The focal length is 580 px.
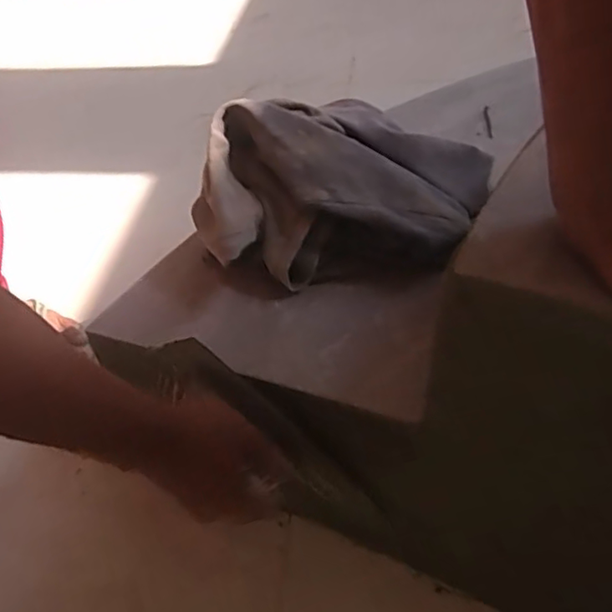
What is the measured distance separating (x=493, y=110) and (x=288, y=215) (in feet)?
1.33

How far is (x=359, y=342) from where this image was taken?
1.692ft

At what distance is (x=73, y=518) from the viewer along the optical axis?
0.63m

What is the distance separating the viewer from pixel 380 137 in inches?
21.75

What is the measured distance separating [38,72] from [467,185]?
3.993 ft

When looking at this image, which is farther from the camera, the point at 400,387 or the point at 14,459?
the point at 14,459

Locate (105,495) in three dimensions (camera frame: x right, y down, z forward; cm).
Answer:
(-22.0, 20.8, 64.1)

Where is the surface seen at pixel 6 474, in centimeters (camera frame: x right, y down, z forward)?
(-34.3, 19.3, 66.8)

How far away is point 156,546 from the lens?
60.2 cm

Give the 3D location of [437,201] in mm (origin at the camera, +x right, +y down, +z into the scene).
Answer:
(123, -98, 544)

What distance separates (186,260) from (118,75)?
103.0 cm

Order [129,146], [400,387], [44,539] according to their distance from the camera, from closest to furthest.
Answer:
[400,387] → [44,539] → [129,146]

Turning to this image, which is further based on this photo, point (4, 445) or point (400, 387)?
point (4, 445)

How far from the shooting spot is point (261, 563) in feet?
1.92

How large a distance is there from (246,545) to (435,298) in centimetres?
31.9

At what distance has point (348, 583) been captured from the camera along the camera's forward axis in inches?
22.20

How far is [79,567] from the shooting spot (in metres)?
0.59

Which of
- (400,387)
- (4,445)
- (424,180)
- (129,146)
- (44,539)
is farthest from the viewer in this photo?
(129,146)

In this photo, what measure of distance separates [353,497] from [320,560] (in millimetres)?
98

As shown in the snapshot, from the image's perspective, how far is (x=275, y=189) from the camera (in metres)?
0.54

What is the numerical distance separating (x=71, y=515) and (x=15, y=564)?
6.8 cm

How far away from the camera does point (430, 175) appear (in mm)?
553

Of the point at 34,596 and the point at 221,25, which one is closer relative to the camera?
the point at 34,596
